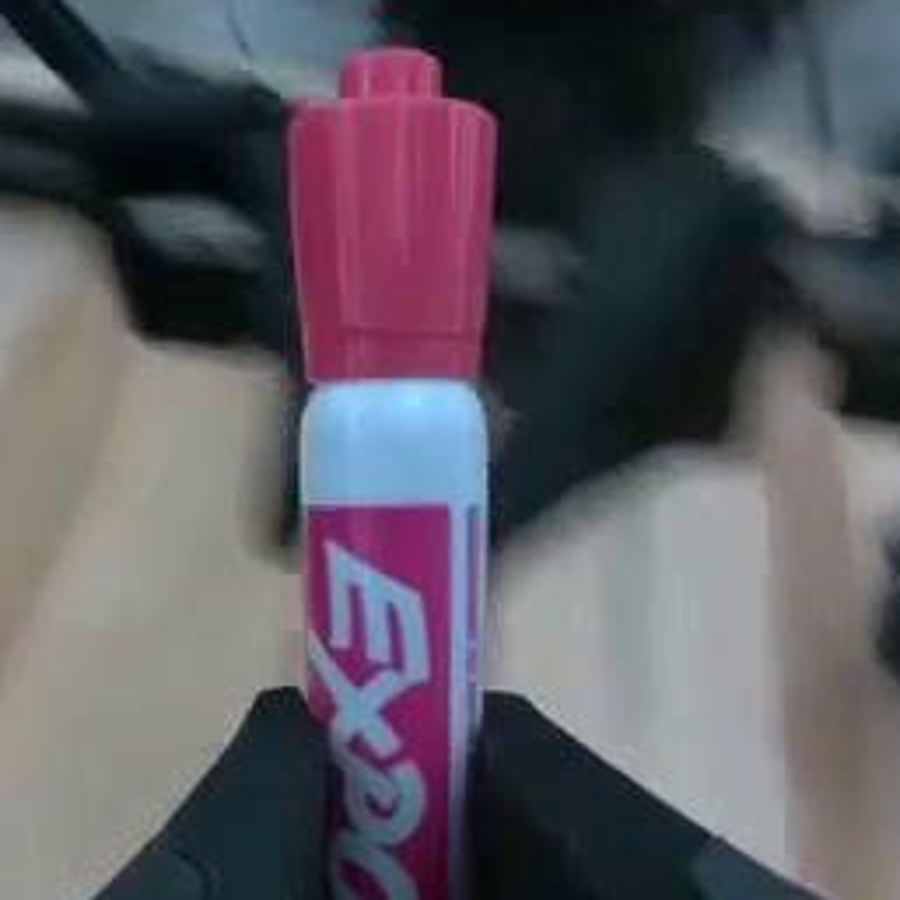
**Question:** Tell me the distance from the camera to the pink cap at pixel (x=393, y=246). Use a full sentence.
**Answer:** The depth of the pink cap at pixel (x=393, y=246) is 91 mm.

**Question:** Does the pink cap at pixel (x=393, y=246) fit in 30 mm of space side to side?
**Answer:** yes

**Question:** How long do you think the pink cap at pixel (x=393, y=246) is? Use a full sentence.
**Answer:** The length of the pink cap at pixel (x=393, y=246) is about 28 mm.

